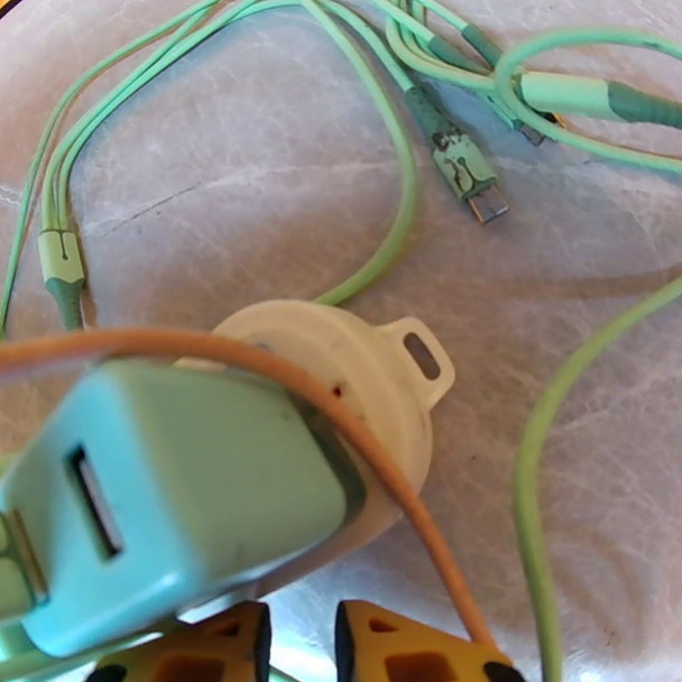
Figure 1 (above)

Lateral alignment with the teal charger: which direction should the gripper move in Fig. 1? Left
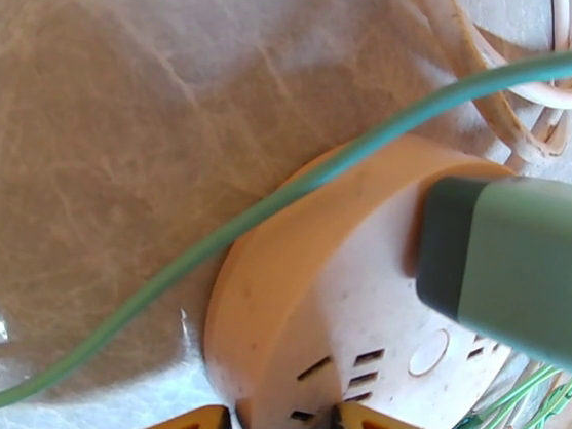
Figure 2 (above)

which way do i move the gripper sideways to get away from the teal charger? Left
